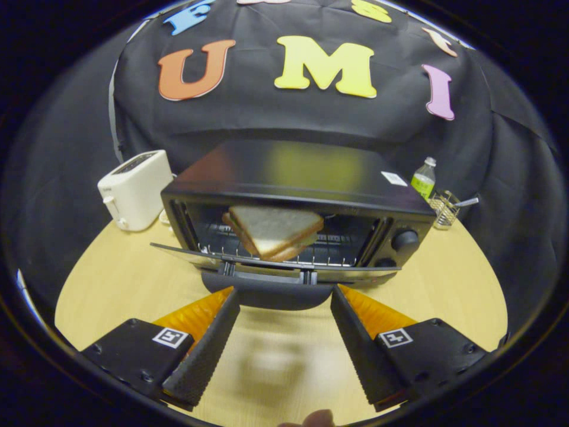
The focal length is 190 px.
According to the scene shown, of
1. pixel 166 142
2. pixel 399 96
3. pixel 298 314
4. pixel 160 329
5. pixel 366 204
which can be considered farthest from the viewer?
pixel 166 142

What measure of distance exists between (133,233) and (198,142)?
0.396 m

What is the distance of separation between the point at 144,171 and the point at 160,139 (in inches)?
13.13

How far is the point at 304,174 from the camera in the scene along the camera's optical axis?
0.222m

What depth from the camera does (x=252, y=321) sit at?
8.54 inches

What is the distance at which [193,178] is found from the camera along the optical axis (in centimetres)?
20.3

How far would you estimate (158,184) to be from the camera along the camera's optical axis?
15.35 inches

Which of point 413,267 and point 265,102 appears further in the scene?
point 265,102

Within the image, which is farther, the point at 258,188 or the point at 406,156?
the point at 406,156

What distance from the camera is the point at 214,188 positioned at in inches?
7.31

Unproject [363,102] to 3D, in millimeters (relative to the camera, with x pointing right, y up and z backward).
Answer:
(249, 409, -472)

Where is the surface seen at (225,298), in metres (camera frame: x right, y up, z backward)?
(-0.045, -0.073, -0.125)

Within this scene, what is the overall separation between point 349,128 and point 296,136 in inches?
6.84

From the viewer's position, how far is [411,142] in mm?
523

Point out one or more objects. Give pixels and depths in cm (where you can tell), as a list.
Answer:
- wire basket [445, 208]
- black toaster oven [294, 178]: 21.2 cm
- white pop-up toaster [137, 189]: 31.9 cm
- round wooden table [104, 284]
- small green bottle [424, 178]: 35.7 cm

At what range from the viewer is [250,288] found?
148mm

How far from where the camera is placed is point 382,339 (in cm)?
6.0

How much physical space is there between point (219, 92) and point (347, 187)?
564mm
